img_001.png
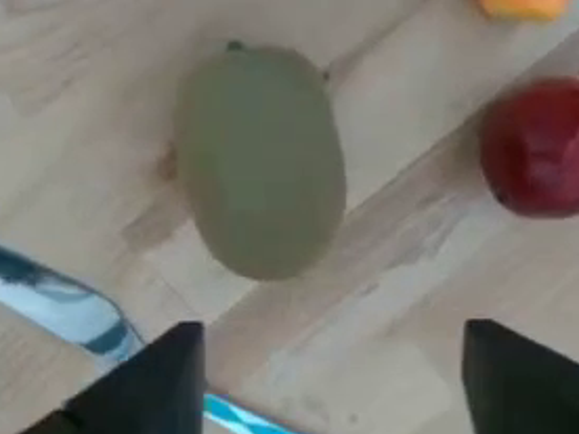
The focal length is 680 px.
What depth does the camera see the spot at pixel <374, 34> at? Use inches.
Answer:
8.9 in
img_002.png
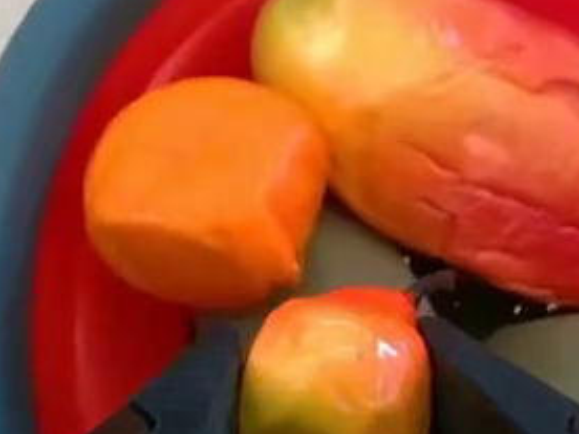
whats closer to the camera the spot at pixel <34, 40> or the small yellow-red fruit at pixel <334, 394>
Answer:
The small yellow-red fruit at pixel <334, 394>
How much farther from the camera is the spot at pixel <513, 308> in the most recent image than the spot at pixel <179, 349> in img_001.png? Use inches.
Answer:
2.1 in
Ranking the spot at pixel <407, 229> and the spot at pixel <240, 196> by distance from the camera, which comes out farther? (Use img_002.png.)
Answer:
The spot at pixel <407, 229>
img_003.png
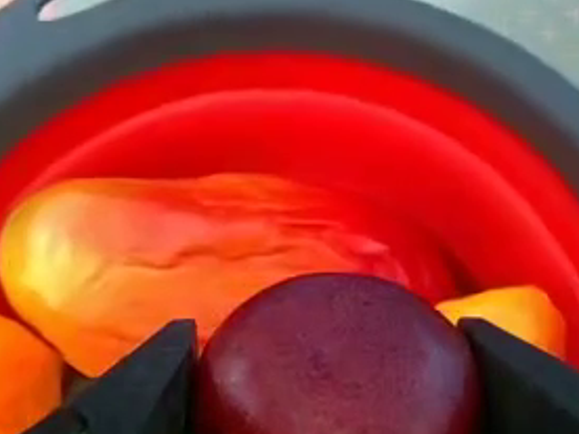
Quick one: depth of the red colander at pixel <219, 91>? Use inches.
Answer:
7.1 in
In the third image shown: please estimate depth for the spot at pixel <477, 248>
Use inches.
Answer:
6.7 in
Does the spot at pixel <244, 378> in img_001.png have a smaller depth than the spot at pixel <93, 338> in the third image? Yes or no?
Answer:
No
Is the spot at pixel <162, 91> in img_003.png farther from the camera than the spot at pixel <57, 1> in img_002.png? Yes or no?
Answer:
Yes
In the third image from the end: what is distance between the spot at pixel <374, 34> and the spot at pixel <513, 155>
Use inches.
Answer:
2.4 in
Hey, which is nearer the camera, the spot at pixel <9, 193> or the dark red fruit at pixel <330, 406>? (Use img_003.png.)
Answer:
The dark red fruit at pixel <330, 406>
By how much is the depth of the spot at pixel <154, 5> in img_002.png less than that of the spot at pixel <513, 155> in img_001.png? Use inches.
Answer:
3.7 in
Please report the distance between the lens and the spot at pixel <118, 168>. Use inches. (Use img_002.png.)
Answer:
4.4 in
